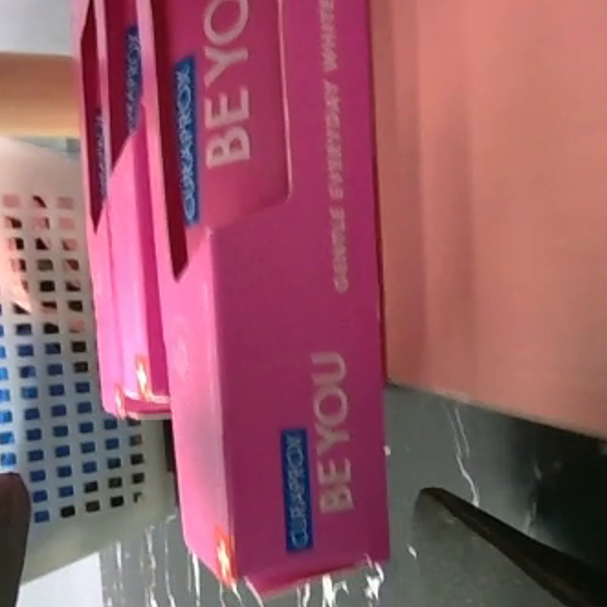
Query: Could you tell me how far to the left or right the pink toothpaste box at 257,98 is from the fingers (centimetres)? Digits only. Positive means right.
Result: 0.8
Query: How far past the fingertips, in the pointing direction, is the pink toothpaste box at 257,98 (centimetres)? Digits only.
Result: 4.1
